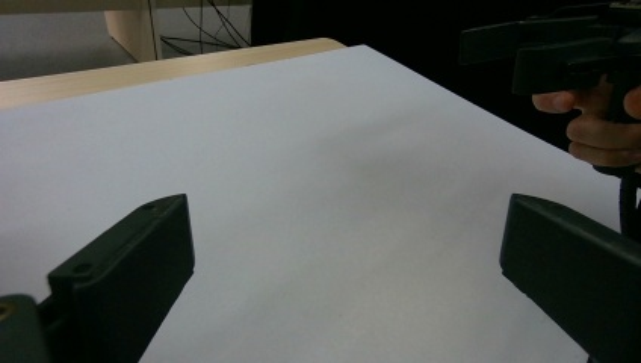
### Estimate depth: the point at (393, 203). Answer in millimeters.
Roughly 334 mm from the viewpoint.

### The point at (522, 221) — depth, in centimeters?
Its depth is about 8.2 cm.

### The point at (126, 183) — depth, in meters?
That's 0.283 m.

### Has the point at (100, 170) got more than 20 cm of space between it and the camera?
yep

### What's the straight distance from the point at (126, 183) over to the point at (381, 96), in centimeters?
Around 38.0 cm, point to point.

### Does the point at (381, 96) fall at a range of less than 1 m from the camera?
yep

